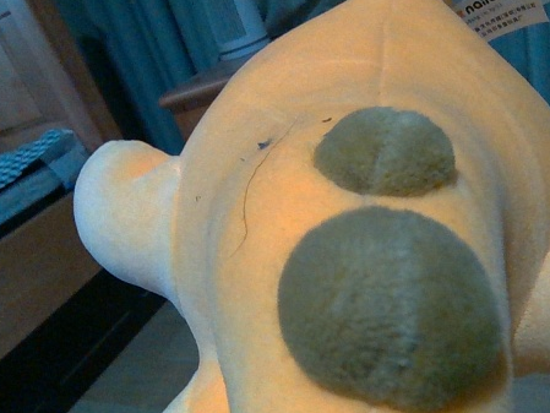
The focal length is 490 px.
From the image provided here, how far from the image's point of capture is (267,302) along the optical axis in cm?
6.4

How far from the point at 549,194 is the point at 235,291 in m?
0.087

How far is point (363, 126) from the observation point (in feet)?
0.225

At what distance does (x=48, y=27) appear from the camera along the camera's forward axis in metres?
0.963

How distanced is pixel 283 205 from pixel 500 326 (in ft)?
0.107

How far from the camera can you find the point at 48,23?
963 mm

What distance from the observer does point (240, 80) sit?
129 mm

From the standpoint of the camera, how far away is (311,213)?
0.214 feet

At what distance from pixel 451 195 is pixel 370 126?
0.050 ft

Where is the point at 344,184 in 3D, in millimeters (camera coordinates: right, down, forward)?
(10, -3, 67)

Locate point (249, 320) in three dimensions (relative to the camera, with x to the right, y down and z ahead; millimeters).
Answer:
(-3, 15, 65)

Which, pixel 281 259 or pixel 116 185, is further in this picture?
pixel 116 185

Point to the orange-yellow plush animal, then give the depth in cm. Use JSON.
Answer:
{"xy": [270, 215], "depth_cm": 7.0}

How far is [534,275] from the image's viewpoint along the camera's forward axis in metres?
0.112

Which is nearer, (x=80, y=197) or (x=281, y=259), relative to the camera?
(x=281, y=259)

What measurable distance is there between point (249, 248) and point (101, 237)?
0.089m

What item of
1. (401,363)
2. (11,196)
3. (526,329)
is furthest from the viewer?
(11,196)

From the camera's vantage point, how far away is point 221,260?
2.94 inches
